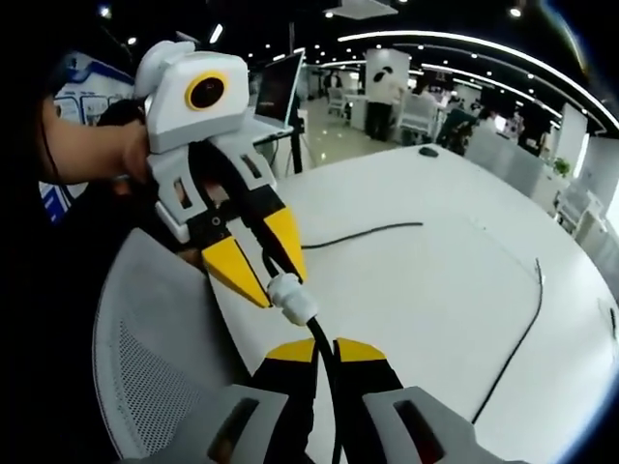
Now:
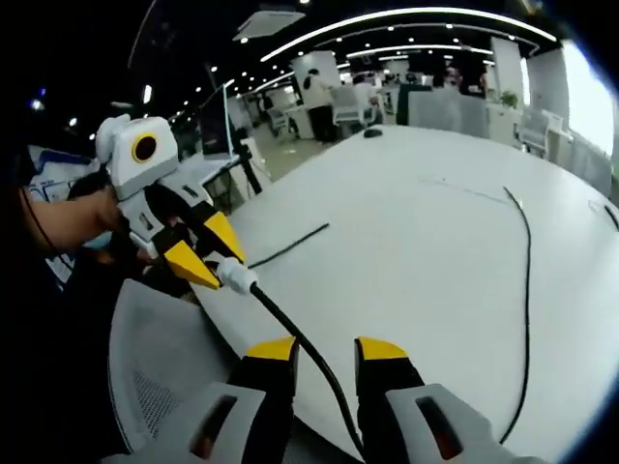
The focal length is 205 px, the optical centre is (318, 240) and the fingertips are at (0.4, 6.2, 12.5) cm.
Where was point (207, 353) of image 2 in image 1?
[199, 322]
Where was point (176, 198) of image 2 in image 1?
[231, 170]
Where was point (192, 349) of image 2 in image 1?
[186, 316]
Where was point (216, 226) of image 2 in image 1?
[278, 227]
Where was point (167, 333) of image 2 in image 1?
[164, 299]
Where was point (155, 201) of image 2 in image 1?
[199, 165]
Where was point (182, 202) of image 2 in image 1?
[238, 179]
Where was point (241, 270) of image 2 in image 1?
[302, 298]
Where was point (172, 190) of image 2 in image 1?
[227, 158]
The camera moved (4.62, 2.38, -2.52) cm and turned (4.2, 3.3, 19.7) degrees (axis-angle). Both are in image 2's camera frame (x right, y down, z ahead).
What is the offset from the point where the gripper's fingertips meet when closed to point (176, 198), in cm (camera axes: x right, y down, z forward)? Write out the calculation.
Match in image 1: (231, 170)
Lens distortion: too large to triangulate
Estimated depth: about 15.2 cm
Right of the camera: about -13.0 cm
Down from the camera: about -3.8 cm
From the fingertips = (right, down, depth) - fingertips = (-13.0, -3.8, 15.2) - (0.4, 6.2, 12.5) = (-13.4, -10.0, 2.7) cm
Would the fingertips close on that exact spot? no
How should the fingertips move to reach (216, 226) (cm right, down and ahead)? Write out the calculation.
Match in image 1: (278, 227)
Lens distortion: too large to triangulate
Estimated depth: about 15.4 cm
Right of the camera: about -8.5 cm
Down from the camera: about -1.1 cm
From the fingertips = (right, down, depth) - fingertips = (-8.5, -1.1, 15.4) - (0.4, 6.2, 12.5) = (-8.9, -7.3, 2.9) cm
Would the fingertips close on that exact spot? no
